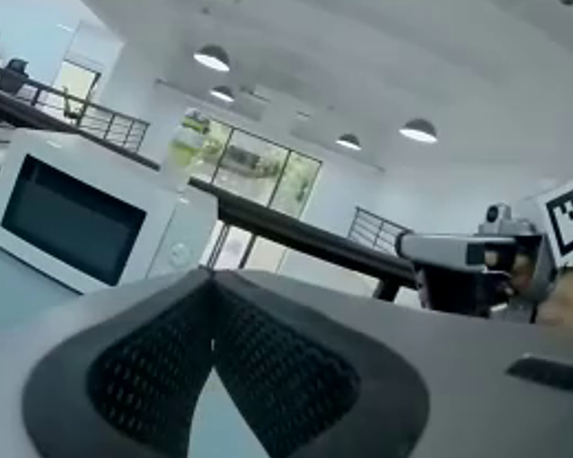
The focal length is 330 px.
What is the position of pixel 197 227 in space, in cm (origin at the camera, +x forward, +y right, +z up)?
(60.3, -15.9, -0.2)

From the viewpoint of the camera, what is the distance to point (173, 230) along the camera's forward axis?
0.593 m

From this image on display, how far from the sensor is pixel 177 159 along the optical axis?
2.158 feet

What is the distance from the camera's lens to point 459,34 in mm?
3420

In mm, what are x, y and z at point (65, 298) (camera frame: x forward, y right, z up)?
(562, -399, -156)

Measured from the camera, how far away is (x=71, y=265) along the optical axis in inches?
22.73

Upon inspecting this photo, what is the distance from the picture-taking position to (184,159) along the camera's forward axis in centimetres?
66.3

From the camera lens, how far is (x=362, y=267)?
3.367ft

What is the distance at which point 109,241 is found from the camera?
57.8cm

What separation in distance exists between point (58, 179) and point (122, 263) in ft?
0.661

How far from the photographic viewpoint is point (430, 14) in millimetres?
3252

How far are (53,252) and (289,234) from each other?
0.600 m

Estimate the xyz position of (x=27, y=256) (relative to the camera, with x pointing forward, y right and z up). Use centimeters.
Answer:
(55.7, -49.6, -9.0)

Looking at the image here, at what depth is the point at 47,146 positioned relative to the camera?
20.35 inches

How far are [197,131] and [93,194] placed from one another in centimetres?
24.9
